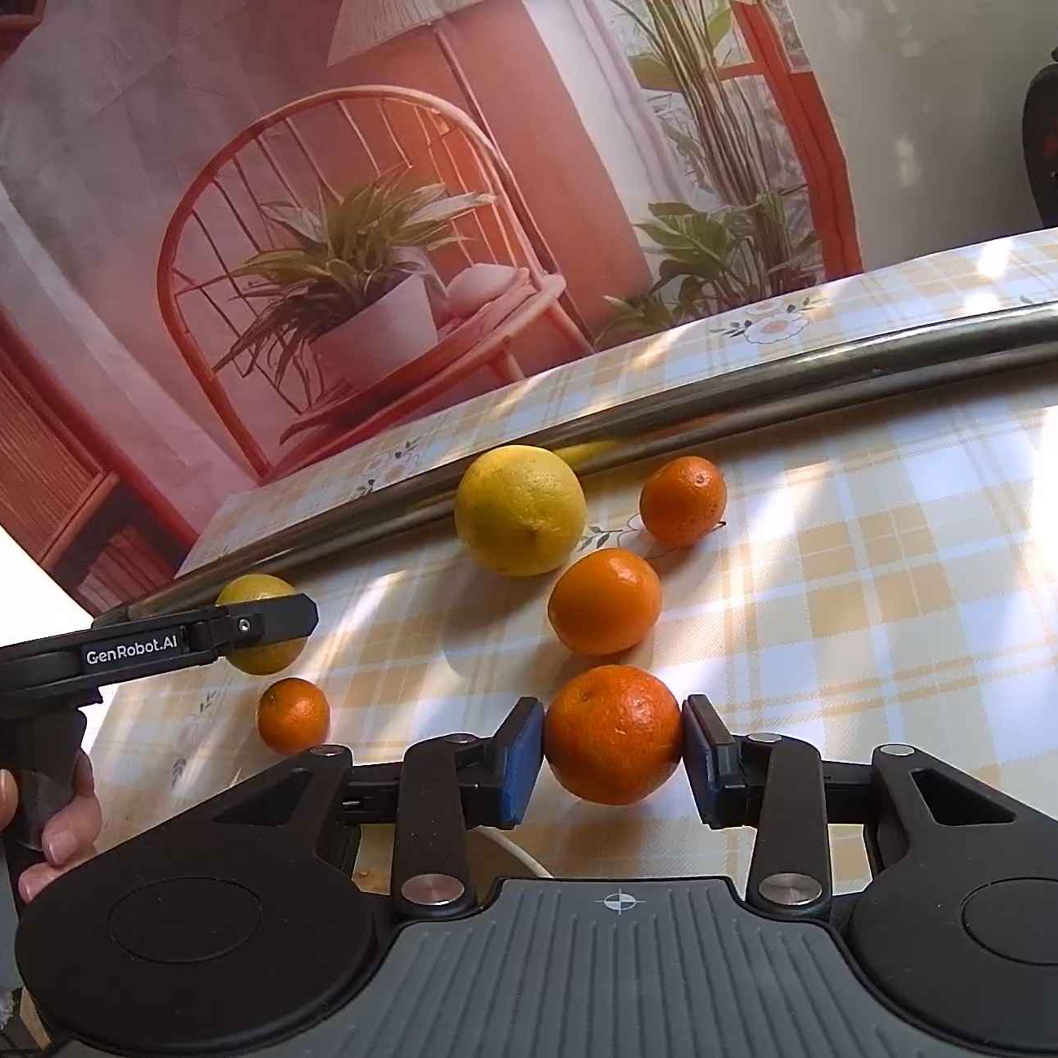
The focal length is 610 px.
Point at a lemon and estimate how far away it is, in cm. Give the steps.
Location: (521, 509)
Edge pixels: (454, 511), (585, 511)
Size in pixels = 585 - 454 = 131 px
True size ≈ 5.5 cm
Depth = focal length · true size / size in pixels = 610 · 5.5 / 131 = 25.6 cm
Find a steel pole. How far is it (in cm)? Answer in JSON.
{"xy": [885, 379], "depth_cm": 23.4}
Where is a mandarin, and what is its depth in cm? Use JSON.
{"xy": [613, 745], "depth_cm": 12.6}
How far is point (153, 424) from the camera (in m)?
0.52
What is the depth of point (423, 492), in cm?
31.2
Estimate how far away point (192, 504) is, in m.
0.58
